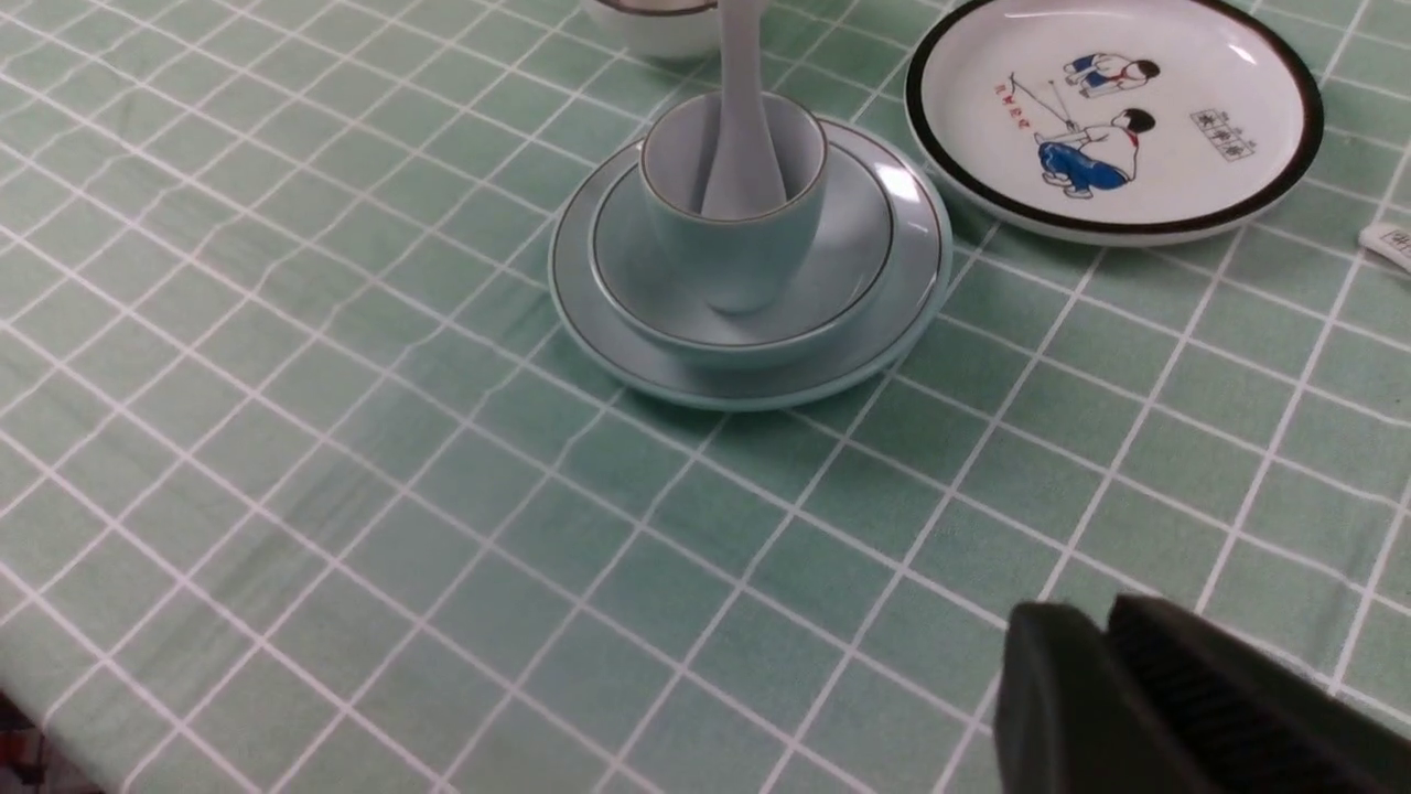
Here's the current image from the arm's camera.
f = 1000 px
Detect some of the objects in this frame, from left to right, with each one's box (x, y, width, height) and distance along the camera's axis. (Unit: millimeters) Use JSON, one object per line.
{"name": "light green plate", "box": [549, 119, 405, 293], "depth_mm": 438}
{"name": "light green cup", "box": [639, 92, 190, 222], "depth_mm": 393}
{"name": "white spoon", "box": [702, 0, 84, 221], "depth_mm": 404}
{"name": "white plate with black rim", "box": [906, 0, 418, 246], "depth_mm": 497}

